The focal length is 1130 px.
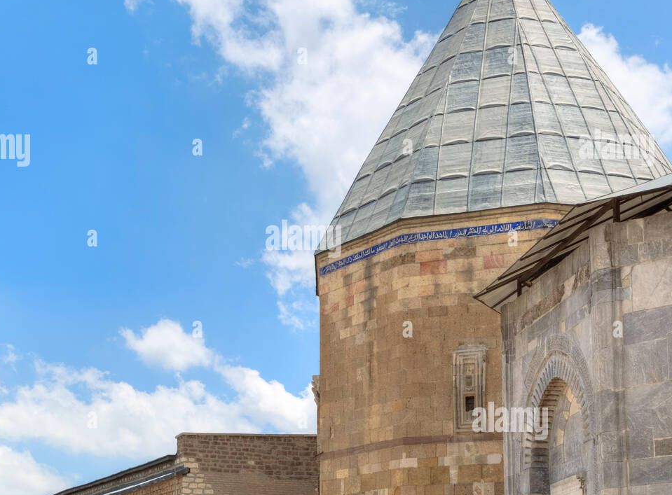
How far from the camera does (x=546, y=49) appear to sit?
19.0 meters

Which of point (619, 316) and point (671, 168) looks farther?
point (671, 168)

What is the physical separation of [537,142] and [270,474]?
8308 mm

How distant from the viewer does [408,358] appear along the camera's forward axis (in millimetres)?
16209

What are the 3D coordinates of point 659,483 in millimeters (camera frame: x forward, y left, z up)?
(9408, -2670, -1953)

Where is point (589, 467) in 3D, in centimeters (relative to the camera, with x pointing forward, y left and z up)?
(1020, -228, -198)

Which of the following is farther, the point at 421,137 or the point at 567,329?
the point at 421,137

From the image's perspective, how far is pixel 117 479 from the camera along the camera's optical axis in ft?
81.1

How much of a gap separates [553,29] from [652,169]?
3.20 meters

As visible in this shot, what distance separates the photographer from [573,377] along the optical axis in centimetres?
1076

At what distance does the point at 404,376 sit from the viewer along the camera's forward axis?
16156 mm

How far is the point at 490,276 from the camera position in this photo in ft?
52.9

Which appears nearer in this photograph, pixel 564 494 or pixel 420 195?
pixel 564 494

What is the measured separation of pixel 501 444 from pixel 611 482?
18.8ft

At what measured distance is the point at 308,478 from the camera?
21.5 metres

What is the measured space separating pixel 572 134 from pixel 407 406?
506 centimetres

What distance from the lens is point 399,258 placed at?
16.7 metres

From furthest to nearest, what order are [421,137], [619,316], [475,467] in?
[421,137]
[475,467]
[619,316]

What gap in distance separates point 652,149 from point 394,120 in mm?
4290

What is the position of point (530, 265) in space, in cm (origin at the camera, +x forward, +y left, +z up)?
(1159, -198, -18)

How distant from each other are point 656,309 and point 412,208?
7407mm

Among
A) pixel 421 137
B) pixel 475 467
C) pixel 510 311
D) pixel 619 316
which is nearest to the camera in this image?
pixel 619 316

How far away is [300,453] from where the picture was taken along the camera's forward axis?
71.1 feet
